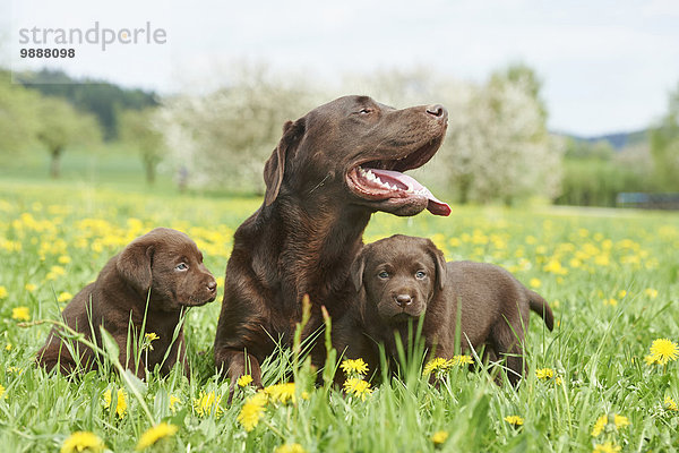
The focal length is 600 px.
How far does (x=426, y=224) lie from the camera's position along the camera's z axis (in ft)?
33.3

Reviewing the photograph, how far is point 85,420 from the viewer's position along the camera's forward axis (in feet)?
6.56

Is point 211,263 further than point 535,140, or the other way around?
point 535,140

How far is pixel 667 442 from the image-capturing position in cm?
192

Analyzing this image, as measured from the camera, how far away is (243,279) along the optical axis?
9.64ft

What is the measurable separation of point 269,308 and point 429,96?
2884 cm

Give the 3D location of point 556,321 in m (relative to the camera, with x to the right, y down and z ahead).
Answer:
(1.48, 0.65, 4.09)

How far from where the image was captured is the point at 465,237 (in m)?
7.74

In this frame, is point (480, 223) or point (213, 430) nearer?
point (213, 430)

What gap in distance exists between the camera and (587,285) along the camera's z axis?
17.0 ft

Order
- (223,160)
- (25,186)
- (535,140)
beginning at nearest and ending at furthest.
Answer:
(25,186) < (223,160) < (535,140)

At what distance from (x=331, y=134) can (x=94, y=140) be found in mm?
72561

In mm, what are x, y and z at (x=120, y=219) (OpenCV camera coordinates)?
(-3466, -116, 9453)

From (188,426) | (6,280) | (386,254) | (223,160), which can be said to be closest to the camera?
(188,426)

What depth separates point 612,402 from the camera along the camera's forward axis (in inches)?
94.4

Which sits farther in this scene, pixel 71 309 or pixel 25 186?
pixel 25 186

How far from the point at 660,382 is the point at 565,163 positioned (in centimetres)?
6103

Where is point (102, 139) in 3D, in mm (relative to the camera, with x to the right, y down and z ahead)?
(-30272, -11054, 76250)

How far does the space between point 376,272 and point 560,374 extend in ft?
3.21

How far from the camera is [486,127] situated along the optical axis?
3612 cm

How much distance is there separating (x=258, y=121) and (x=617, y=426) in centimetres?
3253

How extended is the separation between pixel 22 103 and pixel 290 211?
41.7 meters

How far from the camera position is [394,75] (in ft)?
111
